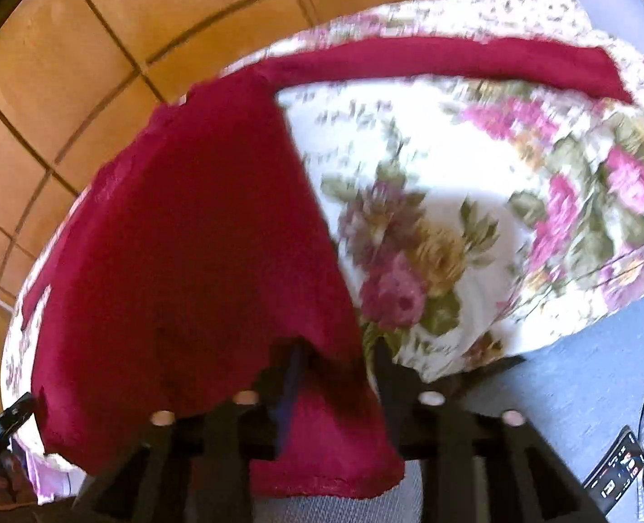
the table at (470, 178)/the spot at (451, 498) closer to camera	The spot at (451, 498)
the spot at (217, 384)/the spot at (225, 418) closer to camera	The spot at (225, 418)
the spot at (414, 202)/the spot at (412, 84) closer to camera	The spot at (414, 202)
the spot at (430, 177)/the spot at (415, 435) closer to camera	The spot at (415, 435)
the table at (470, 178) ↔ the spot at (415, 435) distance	14cm
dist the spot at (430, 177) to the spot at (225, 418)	15cm
